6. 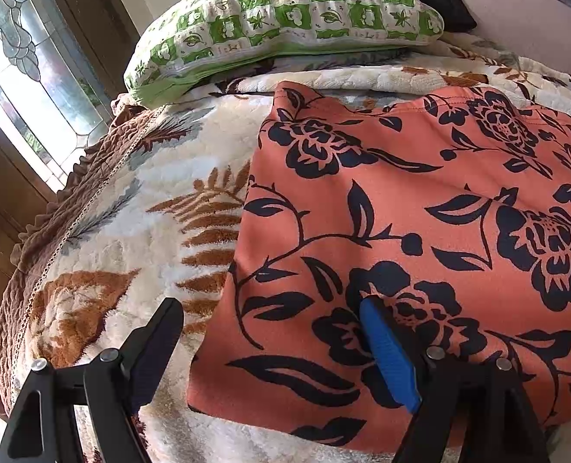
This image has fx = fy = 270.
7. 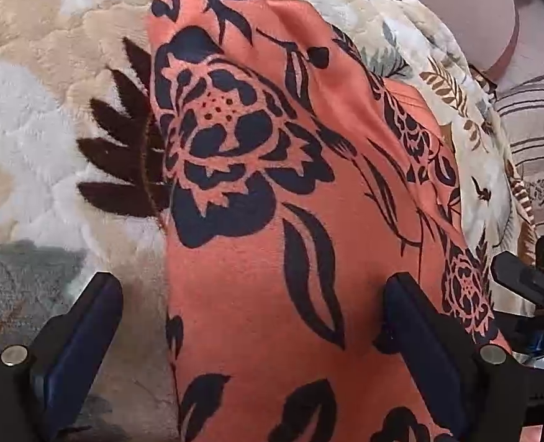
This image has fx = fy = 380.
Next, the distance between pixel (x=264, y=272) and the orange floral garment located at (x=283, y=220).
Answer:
Roughly 1.4 cm.
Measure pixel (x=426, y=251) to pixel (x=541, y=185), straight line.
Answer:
Roughly 65.6 cm.
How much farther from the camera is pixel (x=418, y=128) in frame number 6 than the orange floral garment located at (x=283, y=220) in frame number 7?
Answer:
7.6 cm.
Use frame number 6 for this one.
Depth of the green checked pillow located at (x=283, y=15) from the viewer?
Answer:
Roughly 25.8 cm.
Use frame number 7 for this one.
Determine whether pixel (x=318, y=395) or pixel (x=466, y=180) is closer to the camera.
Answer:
Pixel (x=318, y=395).
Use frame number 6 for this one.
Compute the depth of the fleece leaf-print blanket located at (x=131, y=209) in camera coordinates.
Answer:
Roughly 23.7 cm.
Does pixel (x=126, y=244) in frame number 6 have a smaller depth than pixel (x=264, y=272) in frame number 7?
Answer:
No.
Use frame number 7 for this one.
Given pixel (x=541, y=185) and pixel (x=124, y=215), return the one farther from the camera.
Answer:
Pixel (x=541, y=185).
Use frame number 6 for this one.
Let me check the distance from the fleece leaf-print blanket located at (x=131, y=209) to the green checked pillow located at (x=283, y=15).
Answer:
Roughly 30.2 cm.
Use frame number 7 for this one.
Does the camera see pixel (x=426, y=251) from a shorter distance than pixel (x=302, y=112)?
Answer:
No.
